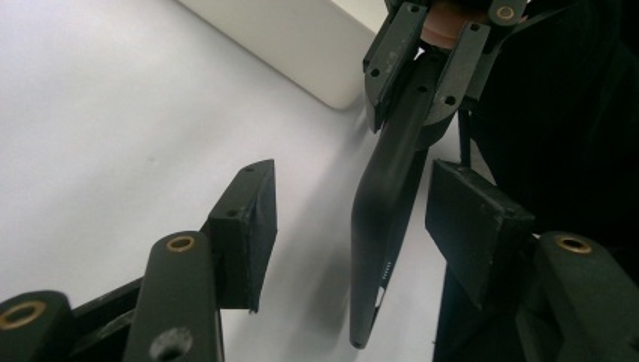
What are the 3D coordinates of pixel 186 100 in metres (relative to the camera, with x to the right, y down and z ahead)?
(-0.108, -0.065, 0.263)

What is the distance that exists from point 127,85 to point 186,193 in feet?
0.329

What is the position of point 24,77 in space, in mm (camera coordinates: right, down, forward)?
(-196, -69, 216)

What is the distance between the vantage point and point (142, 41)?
0.273 meters

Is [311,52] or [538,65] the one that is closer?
[538,65]

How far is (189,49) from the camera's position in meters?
0.291

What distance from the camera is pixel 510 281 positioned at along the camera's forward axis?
0.228 ft

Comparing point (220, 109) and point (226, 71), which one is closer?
point (220, 109)

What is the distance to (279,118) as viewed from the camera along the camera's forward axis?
29.7cm

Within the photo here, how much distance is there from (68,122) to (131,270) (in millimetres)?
110

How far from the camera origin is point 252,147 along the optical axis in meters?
0.267

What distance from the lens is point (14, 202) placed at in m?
0.179

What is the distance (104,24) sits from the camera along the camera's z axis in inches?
10.41

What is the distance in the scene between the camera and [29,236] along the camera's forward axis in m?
0.174

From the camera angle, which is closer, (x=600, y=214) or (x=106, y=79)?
(x=106, y=79)

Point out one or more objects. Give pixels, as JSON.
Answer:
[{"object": "case", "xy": [385, 204]}]

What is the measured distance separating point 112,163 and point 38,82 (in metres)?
0.077

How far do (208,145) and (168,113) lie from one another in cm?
3.9
